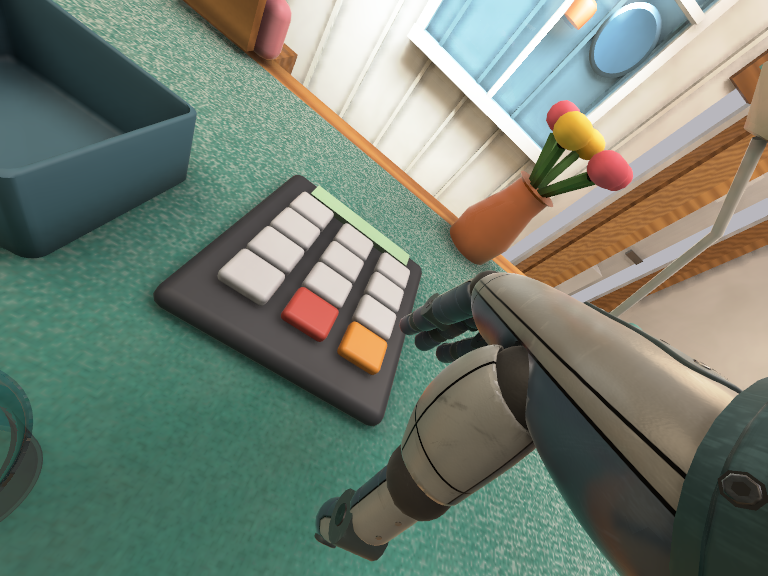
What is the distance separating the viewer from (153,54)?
37.0 cm

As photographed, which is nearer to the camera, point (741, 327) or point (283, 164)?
point (283, 164)

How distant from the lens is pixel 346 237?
0.348 metres

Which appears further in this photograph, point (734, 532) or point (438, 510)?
point (438, 510)

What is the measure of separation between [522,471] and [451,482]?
0.365 metres

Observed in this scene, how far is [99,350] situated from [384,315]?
8.86 inches

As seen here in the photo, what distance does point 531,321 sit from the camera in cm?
8.1

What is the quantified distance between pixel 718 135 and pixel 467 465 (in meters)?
2.446

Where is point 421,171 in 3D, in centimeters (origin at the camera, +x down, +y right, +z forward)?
(-82.3, 26.5, 210.7)

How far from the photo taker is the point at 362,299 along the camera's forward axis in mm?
316

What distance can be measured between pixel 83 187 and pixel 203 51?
365 mm

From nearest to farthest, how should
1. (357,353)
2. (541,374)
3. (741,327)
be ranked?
(541,374) < (357,353) < (741,327)

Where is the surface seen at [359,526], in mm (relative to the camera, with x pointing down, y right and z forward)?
(79, -8, 98)

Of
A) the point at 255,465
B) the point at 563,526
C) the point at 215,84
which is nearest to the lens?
the point at 255,465

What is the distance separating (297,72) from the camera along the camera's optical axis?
1898mm

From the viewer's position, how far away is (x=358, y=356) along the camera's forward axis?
0.273 metres

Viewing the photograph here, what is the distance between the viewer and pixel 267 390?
24.6 centimetres

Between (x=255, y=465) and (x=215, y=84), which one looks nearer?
(x=255, y=465)

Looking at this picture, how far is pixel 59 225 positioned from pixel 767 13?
2.445 metres

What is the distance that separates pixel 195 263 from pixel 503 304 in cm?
24.7

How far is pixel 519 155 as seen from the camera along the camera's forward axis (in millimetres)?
1884

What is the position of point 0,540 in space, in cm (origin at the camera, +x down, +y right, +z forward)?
(12.1, -18.4, 14.3)

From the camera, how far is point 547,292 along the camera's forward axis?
0.299 feet
